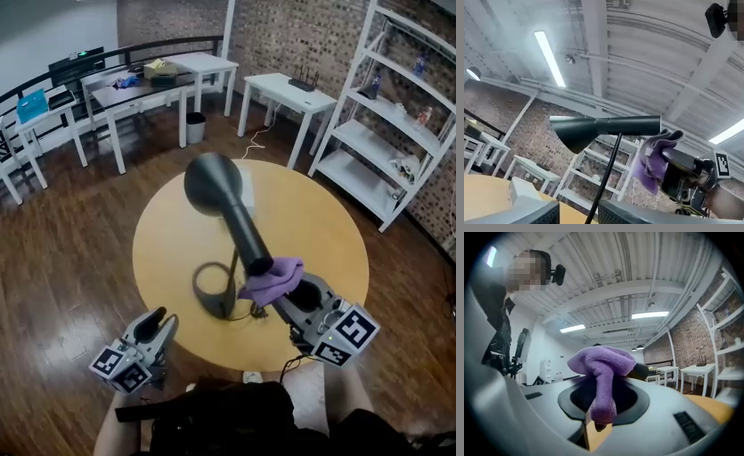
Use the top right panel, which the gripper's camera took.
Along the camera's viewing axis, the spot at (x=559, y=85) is 247 centimeters out.
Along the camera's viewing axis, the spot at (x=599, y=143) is 271 centimeters out.
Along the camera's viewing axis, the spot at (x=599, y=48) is 179 centimeters out.
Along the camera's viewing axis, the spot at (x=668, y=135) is 24 centimeters out.
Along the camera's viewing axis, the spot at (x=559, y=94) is 318 centimeters out.
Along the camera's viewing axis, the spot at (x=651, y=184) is 23 centimeters out.
